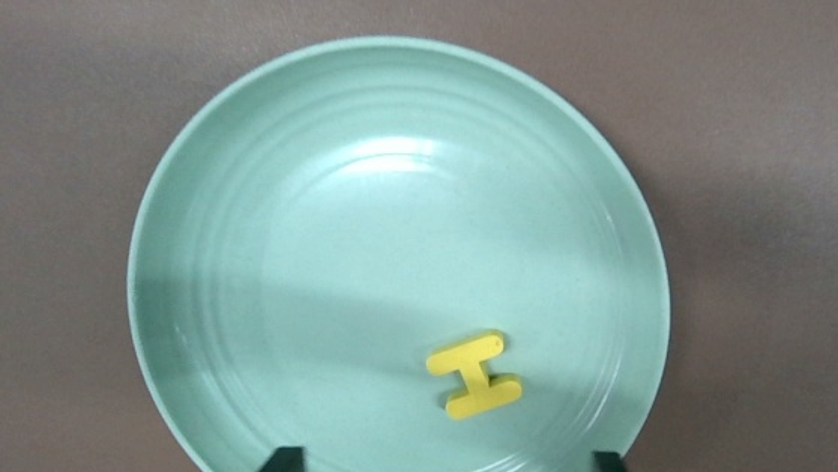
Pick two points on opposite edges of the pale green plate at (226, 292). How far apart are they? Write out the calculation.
Physical size ≈ 19.9 cm
Opposite edges: (164, 154), (635, 441)
Size in the image = √((635 − 164)² + (441 − 154)²) = 552 px
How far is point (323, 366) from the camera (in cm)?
24.2
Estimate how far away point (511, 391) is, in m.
0.23
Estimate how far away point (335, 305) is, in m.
0.24
